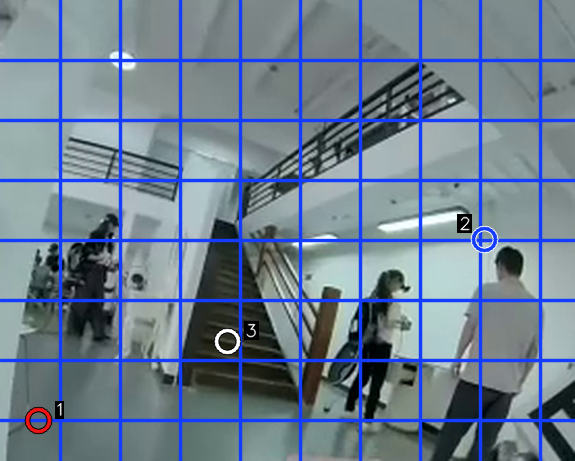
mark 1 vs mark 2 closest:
mark 1
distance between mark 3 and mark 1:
2.20 m
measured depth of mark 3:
3.14 m
